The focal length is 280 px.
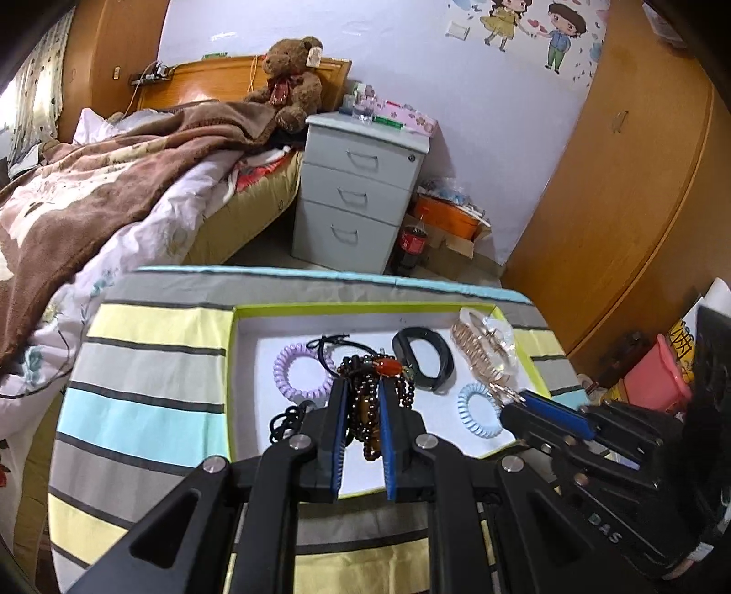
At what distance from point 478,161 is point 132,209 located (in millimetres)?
1337

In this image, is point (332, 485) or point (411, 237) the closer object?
point (332, 485)

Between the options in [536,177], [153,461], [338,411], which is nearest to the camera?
[338,411]

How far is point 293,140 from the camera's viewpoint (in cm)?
85.9

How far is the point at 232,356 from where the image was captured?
0.635 ft

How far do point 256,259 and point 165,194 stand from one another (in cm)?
60.9

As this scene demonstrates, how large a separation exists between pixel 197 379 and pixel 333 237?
2.974 feet

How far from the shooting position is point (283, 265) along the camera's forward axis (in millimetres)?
1085

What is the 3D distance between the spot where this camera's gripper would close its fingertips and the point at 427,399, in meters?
0.125

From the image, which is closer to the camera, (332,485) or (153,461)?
(332,485)

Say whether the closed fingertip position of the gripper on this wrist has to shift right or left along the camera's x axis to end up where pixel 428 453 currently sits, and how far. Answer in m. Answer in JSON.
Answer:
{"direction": "right", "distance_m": 0.020}

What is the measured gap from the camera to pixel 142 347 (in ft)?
0.643

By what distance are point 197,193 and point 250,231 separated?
274mm

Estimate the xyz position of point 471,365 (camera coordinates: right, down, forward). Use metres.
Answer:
(0.111, 0.051, 0.266)

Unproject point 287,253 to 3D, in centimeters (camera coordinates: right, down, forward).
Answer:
(-31.2, -25.8, 113.9)

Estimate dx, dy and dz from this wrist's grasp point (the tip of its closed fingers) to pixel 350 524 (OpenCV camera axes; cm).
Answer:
(-0.7, 10.7, 2.1)

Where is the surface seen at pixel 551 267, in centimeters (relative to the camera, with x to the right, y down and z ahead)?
(73.2, -18.1, 89.3)

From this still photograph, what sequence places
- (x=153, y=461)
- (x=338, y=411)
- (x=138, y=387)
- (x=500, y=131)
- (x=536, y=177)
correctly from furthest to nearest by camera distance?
(x=536, y=177), (x=500, y=131), (x=138, y=387), (x=153, y=461), (x=338, y=411)

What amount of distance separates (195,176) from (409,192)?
2.126 ft

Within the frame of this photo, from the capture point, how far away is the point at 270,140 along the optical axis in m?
0.839

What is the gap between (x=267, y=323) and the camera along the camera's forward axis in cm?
23.3

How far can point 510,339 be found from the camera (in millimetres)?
255

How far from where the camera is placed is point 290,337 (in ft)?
0.800

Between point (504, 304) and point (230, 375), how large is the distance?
0.361m

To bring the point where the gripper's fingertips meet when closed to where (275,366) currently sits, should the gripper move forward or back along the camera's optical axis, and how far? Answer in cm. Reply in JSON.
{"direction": "forward", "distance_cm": 8.3}

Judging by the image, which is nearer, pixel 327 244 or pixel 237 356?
pixel 237 356

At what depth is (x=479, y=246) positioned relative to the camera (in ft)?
4.546
